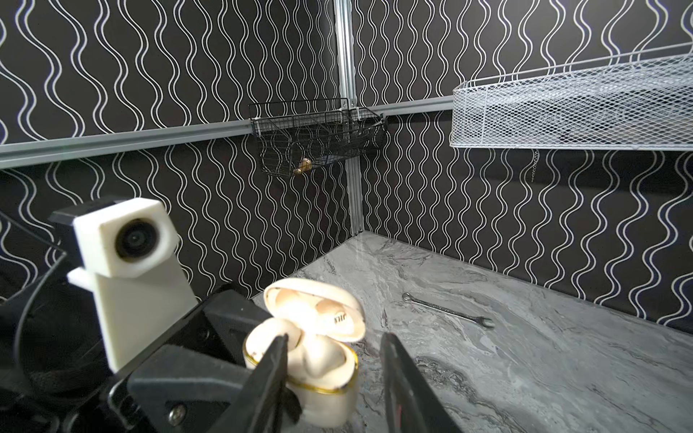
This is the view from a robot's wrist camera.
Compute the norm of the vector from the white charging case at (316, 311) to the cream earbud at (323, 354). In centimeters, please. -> 2.0cm.
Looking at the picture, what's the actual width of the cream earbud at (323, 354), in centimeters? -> 1.4cm.
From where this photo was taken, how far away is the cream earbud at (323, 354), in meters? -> 0.095m.
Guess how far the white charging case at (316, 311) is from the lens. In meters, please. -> 0.113m.
